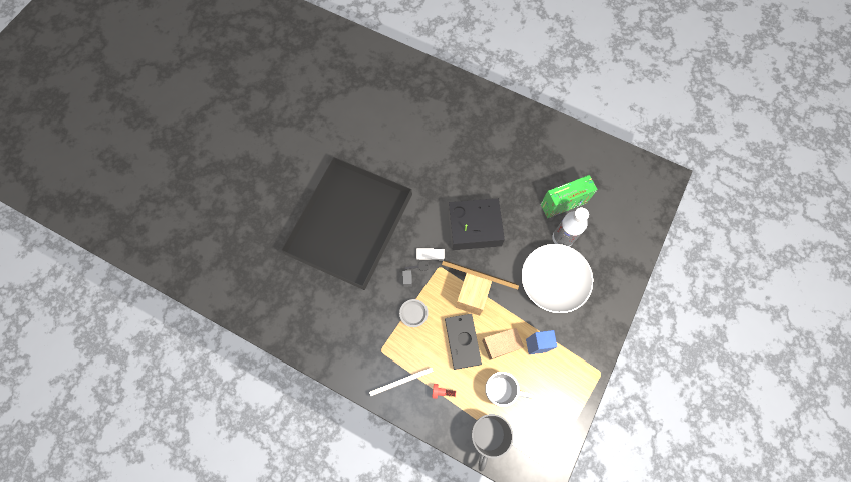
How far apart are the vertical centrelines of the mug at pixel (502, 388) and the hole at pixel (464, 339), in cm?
13
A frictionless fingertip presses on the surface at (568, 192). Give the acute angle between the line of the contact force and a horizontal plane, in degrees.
90
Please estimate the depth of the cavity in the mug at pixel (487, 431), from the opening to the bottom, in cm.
8
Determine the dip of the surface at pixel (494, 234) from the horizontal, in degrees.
1
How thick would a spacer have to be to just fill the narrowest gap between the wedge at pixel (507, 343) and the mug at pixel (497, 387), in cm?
3
